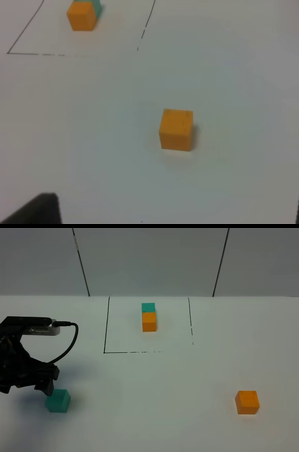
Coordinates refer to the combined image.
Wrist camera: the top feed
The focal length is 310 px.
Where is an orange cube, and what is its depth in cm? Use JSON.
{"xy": [176, 129], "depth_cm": 38.9}
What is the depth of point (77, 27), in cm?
60.4
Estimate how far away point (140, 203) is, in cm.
37.0
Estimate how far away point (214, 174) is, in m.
0.388
